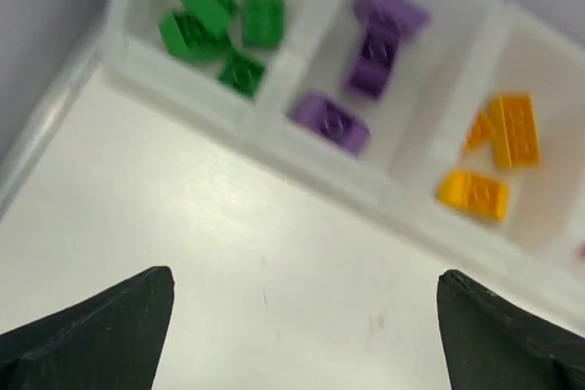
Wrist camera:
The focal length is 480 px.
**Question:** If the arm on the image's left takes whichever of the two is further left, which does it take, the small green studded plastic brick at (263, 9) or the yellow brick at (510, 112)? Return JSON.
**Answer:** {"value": "the small green studded plastic brick"}

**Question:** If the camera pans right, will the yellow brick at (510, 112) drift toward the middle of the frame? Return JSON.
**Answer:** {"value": "yes"}

